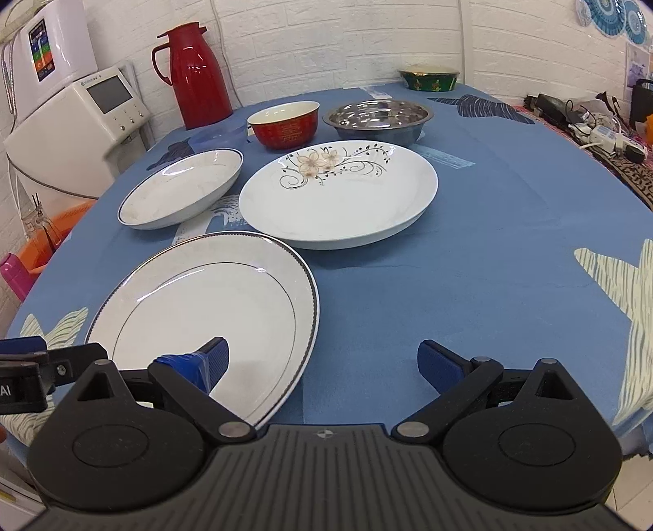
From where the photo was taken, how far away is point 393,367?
162 millimetres

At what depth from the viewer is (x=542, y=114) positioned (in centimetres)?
66.6

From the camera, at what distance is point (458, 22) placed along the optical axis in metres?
0.60

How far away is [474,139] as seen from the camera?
1.238 feet

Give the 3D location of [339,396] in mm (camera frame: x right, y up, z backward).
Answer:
(7, -70, -154)

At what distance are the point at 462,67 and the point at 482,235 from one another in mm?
784

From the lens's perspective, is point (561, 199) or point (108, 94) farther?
point (108, 94)

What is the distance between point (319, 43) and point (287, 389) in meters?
0.84

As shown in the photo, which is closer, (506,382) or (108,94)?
(506,382)

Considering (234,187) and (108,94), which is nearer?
(234,187)

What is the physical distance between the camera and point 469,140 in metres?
0.38

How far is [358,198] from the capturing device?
0.29 meters

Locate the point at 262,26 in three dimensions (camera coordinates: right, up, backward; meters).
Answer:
(-0.172, 0.643, -0.615)

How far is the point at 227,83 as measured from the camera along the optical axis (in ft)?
2.36

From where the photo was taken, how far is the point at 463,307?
183 millimetres

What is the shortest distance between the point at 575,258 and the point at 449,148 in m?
0.23

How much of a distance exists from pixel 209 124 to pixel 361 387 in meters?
0.75

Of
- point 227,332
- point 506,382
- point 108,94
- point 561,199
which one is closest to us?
point 506,382

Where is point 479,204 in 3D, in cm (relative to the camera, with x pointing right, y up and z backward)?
(14.6, 6.0, -26.0)

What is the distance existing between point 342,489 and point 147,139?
1.04m

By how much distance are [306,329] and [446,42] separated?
905 mm

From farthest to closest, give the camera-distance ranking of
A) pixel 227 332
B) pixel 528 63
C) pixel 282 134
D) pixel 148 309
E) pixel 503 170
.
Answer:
pixel 528 63 → pixel 282 134 → pixel 503 170 → pixel 148 309 → pixel 227 332

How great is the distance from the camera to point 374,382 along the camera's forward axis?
0.16 metres
